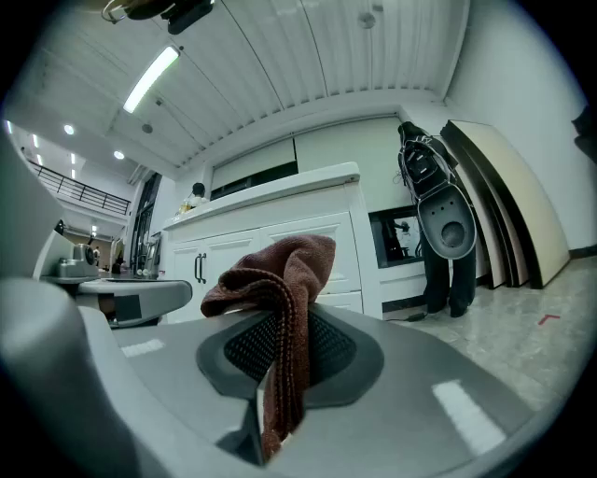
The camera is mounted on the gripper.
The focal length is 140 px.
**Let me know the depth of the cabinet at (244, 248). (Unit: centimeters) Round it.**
about 47 cm

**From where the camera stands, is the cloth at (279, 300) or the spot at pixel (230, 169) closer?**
the cloth at (279, 300)

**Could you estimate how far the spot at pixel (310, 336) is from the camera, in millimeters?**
about 88 mm

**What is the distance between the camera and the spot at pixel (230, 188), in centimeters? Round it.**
about 222 cm

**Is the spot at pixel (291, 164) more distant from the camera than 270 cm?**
no

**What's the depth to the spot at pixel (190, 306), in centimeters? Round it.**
about 51 cm

